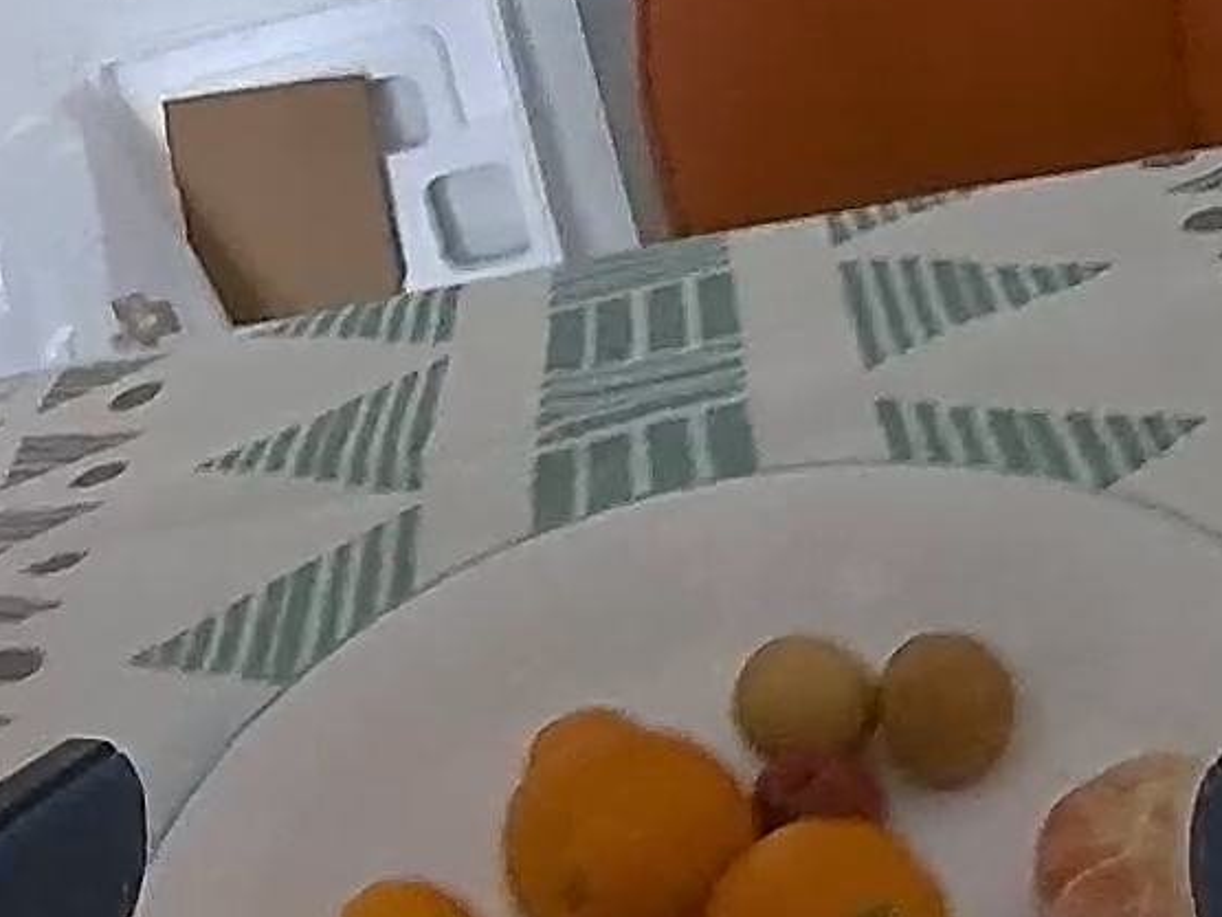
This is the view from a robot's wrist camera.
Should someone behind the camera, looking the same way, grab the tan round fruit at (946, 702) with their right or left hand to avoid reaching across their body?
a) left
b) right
b) right
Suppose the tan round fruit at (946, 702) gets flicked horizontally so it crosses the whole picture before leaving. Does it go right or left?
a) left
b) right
a) left
